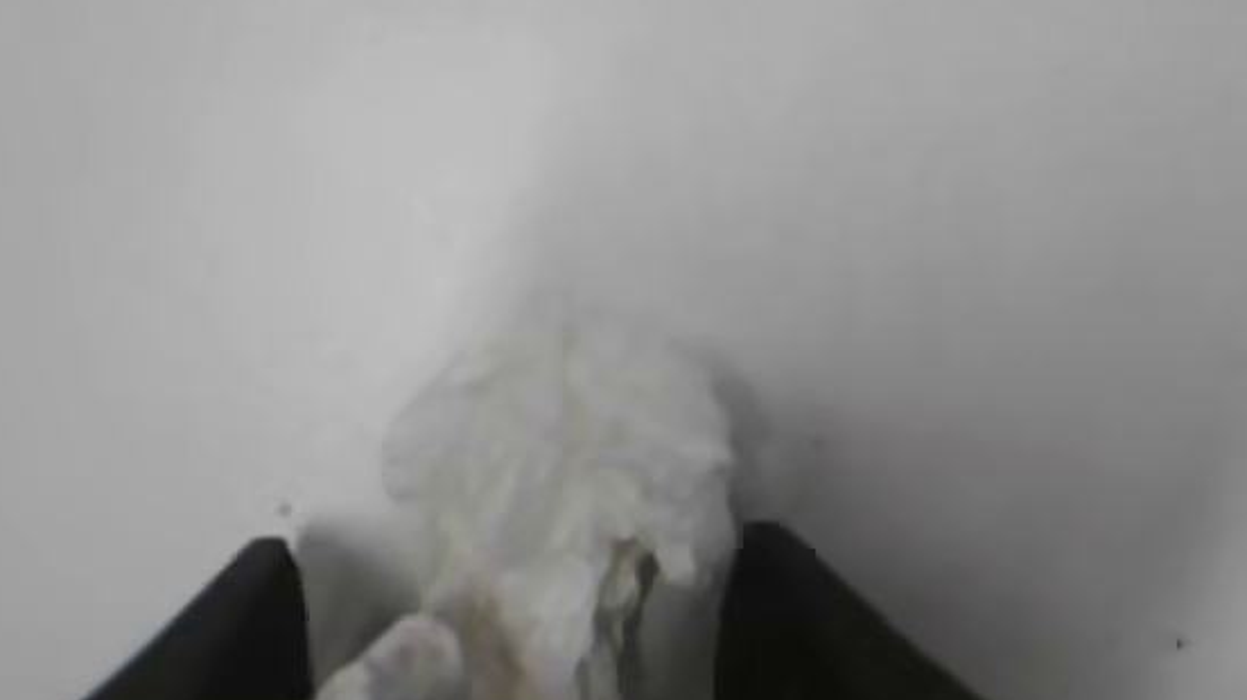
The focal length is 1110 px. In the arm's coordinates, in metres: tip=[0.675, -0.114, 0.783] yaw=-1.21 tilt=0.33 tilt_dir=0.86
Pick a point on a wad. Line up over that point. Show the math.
Wad: pixel (559, 466)
Spot straight below the gripper: (520, 631)
Offset right in the image ≈ 0.006 m
Offset up in the image ≈ 0.020 m
Image right, in the arm's axes = (cos(yaw), sin(yaw)) = (cos(-1.21), sin(-1.21)) = (0.353, -0.936)
Image up, in the arm's axes = (-sin(yaw), cos(yaw)) = (0.936, 0.353)
Move = offset right * image right + offset up * image up = 0.006 * (0.353, -0.936) + 0.020 * (0.936, 0.353) = (0.021, 0.001) m
New position = tip + move = (0.675, -0.114) + (0.021, 0.001) = (0.696, -0.113) m
Distance to move = sqrt(0.021^2 + 0.001^2) = 0.021 m
Already lined up (within 0.02 m)? 0.021 >= 0.02, so no
